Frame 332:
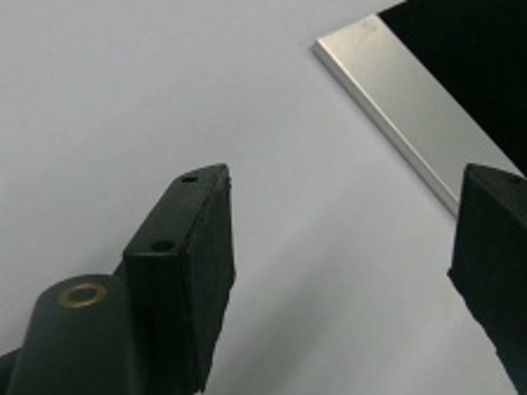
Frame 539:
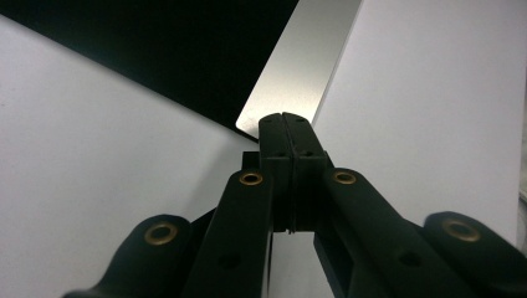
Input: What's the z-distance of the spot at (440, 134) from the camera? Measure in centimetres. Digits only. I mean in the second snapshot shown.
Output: 13.5
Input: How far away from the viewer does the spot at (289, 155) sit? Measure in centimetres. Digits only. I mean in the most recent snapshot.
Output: 7.5
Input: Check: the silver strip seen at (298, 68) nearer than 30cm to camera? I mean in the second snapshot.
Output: yes
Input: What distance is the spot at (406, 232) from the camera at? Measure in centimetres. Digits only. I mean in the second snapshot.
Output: 5.2
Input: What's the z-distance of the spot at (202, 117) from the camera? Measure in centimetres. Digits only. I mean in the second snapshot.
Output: 10.9
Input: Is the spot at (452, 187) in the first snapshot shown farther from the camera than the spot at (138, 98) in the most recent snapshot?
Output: yes
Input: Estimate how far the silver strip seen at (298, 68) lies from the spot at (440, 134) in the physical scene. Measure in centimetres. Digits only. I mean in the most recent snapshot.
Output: 7.9
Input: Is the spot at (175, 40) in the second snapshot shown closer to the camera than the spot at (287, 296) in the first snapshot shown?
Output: yes
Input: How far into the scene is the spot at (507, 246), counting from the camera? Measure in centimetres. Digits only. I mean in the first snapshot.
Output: 8.4
